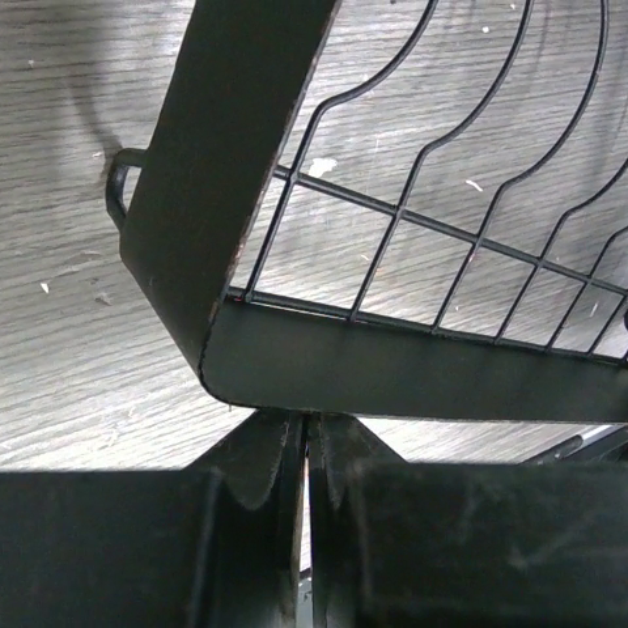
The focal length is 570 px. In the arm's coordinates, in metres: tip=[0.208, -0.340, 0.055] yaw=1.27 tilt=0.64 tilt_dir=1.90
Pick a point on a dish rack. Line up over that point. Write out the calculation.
Dish rack: at (573, 261)
Where the gripper would land: (240, 320)
Gap right in the image ≈ 0.163 m
Gap up in the image ≈ -0.014 m (measured in the arm's xy plane; from this camera angle, the point appears above the landing spot)
Image right, in the arm's axes = (cos(yaw), sin(yaw)) = (cos(1.27), sin(1.27)) = (0.296, 0.955)
Image up, in the arm's axes = (-sin(yaw), cos(yaw)) = (-0.955, 0.296)
Move = gap right × image right + gap up × image up = 0.163 × (0.296, 0.955) + (-0.014) × (-0.955, 0.296) = (0.062, 0.152) m
New position = tip + move = (0.208, -0.340) + (0.062, 0.152) = (0.270, -0.188) m
Distance to move = √(0.062² + 0.152²) = 0.164 m
Already lined up (within 0.02 m)? 0.164 ≥ 0.02, so no
